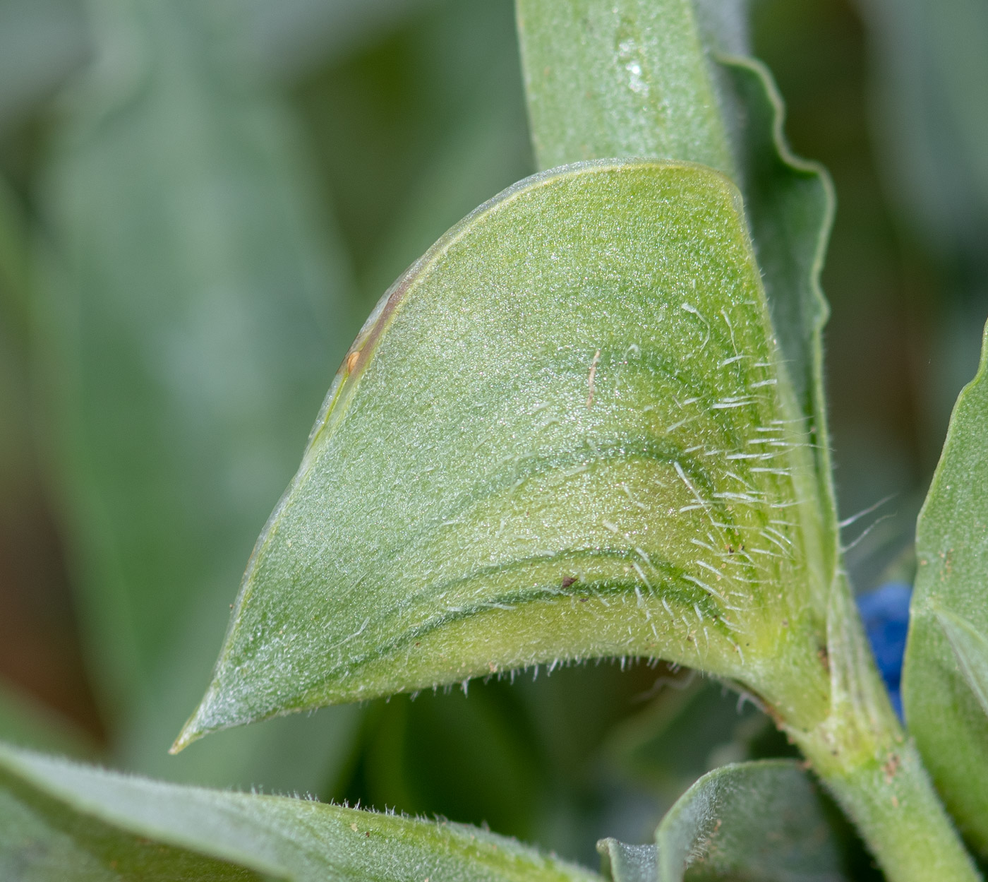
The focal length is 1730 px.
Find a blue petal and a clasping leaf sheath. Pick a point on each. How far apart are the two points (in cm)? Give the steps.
Blue petal: at (887, 631), depth ≈ 5.9 cm
Clasping leaf sheath: at (546, 467), depth ≈ 4.7 cm
Offset in the image plane ≈ 1.3 cm
Depth offset = 5.9 - 4.7 = 1.2 cm
Distance = sqrt(offset in the image plane^2 + depth offset^2) = sqrt(1.3^2 + 1.2^2) = 1.8 cm
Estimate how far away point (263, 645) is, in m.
0.045
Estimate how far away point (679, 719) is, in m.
0.073
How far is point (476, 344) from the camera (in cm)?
4.6
